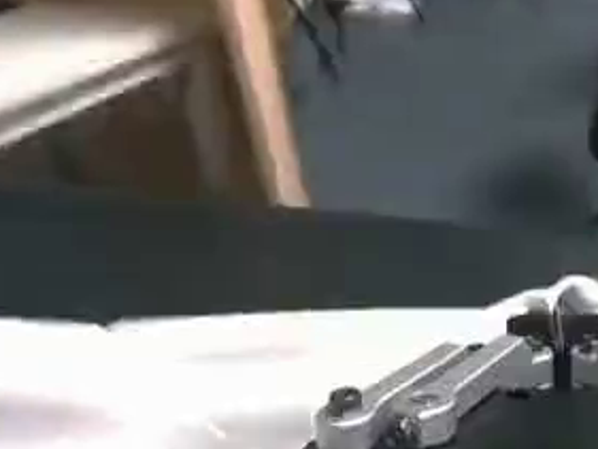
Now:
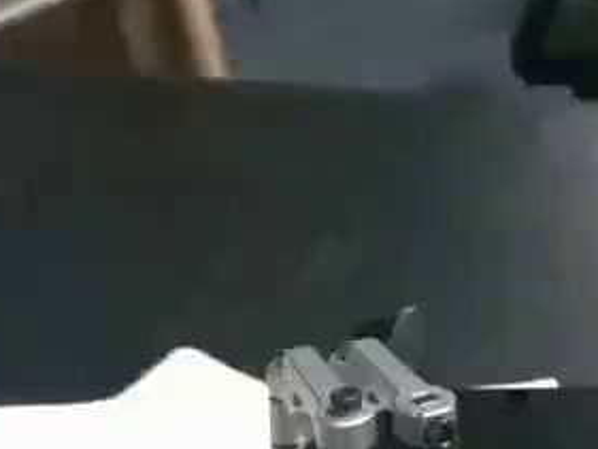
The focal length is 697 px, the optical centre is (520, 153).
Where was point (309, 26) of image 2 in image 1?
[387, 100]
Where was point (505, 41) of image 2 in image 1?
[584, 118]
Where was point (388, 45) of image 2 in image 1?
[464, 120]
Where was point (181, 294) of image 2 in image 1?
out of view
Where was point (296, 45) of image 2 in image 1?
[373, 120]
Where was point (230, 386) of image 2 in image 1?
out of view
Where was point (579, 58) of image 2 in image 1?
out of view
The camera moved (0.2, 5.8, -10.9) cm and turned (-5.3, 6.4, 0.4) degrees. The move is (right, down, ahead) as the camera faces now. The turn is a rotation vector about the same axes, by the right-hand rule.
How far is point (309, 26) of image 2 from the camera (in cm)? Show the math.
In image 1: (387, 100)
Lens distortion: small
With the camera's turn undone = (387, 100) rotated by (5.3, -6.4, -0.4) degrees = (301, 33)
Parallax in x = 301 - 309 = -8 px, too small to triangulate
Depth by eye ≈ 326.1 cm
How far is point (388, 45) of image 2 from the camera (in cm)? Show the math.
In image 1: (464, 120)
Lens distortion: small
With the camera's turn undone = (464, 120) rotated by (5.3, -6.4, -0.4) degrees = (383, 54)
Parallax in y = 54 - 45 = 9 px, too small to triangulate
Depth by eye ≈ 306.0 cm
